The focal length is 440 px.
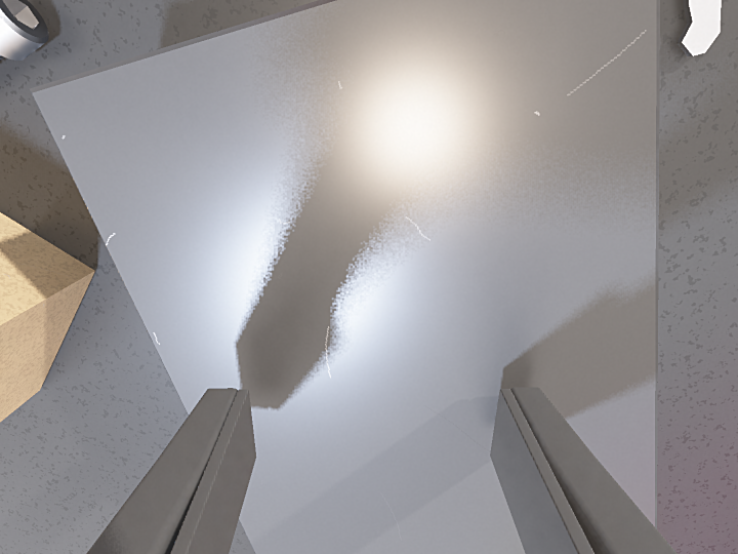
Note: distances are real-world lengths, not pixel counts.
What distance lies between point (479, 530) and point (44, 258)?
0.126m

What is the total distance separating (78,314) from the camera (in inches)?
5.08

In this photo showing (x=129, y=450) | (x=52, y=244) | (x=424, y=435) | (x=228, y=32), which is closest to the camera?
(x=228, y=32)

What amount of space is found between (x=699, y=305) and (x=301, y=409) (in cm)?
10.1

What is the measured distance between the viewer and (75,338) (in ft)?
0.435

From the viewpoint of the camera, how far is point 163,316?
83 millimetres

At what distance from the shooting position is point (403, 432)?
88 millimetres

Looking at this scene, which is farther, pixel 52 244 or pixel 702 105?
pixel 52 244

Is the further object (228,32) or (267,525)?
(267,525)

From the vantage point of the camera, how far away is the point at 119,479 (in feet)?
0.509

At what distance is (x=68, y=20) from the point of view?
9.8cm

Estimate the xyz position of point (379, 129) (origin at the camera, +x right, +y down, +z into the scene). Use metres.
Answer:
(0.002, -0.022, 0.066)

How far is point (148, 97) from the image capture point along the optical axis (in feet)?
0.220

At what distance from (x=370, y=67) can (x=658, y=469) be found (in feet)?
0.464

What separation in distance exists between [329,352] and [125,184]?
45 mm

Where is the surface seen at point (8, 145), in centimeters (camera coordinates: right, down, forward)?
(-9.1, -3.3, 11.1)

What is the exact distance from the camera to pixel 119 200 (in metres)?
0.074

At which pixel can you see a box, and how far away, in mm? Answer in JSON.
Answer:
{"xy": [391, 247], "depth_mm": 73}
